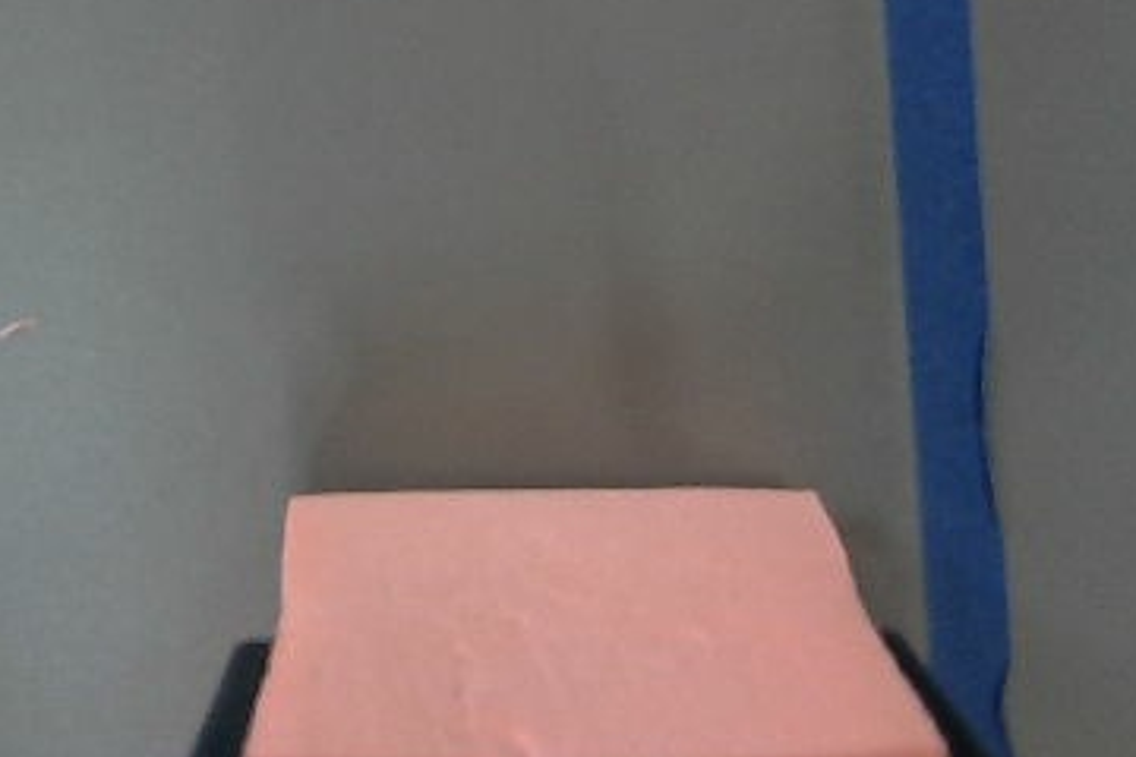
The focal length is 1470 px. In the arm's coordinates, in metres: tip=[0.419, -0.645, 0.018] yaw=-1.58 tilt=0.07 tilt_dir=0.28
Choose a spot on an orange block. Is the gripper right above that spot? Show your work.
Orange block: at (563, 714)
Where the gripper would land: (563, 712)
Error right in the picture ≈ -0.002 m
Error up in the picture ≈ 0.014 m
Picture right, in the arm's axes = (cos(yaw), sin(yaw)) = (cos(-1.58), sin(-1.58)) = (-0.009, -1.000)
Picture up, in the arm's axes = (-sin(yaw), cos(yaw)) = (1.000, -0.009)
Move = error right · picture right + error up · picture up = -0.002 · (-0.009, -1.000) + 0.014 · (1.000, -0.009) = (0.014, 0.002) m
New position = tip + move = (0.419, -0.645) + (0.014, 0.002) = (0.433, -0.643) m
Distance to move = √(0.014² + 0.002²) = 0.014 m
Lined up (within 0.02 m)? 0.014 < 0.02, so yes
